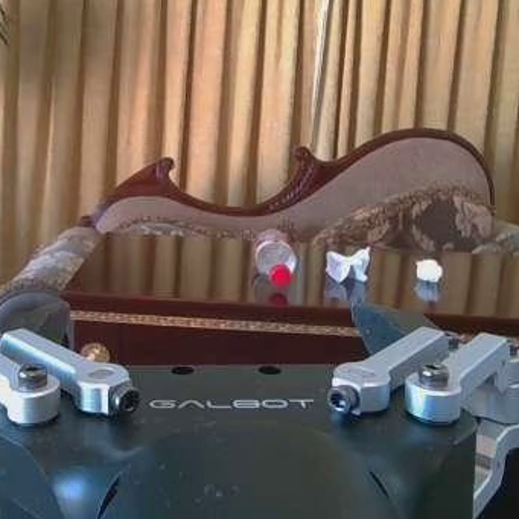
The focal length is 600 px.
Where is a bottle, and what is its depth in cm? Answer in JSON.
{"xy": [276, 259], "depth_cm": 101.0}
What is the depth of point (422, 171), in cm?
241.8
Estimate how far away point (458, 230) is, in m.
2.194
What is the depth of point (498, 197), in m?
3.020
